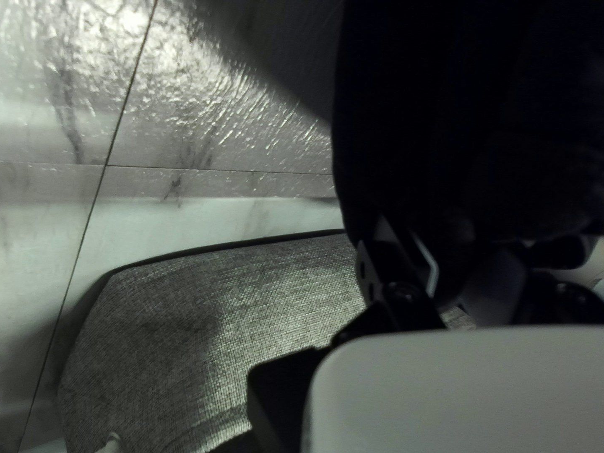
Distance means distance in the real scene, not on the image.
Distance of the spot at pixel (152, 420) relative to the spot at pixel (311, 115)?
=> 18.1 centimetres
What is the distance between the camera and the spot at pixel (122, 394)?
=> 21.9 centimetres
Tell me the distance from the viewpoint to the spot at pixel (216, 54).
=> 19.0 centimetres
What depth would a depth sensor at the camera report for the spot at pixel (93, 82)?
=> 16.7 centimetres
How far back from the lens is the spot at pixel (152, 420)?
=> 20.5 centimetres
